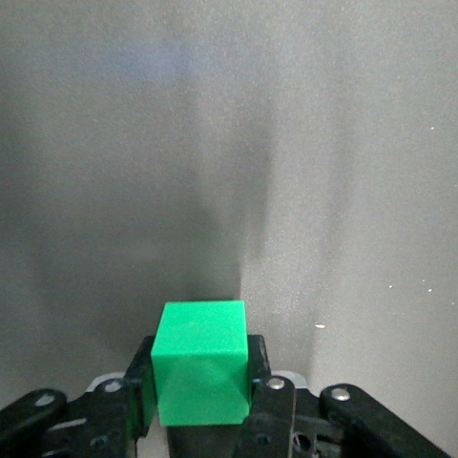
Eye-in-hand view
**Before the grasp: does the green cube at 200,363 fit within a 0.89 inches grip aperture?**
Nope

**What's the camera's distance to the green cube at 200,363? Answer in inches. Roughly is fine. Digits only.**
5

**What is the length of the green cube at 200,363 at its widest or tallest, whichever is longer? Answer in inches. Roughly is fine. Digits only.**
2

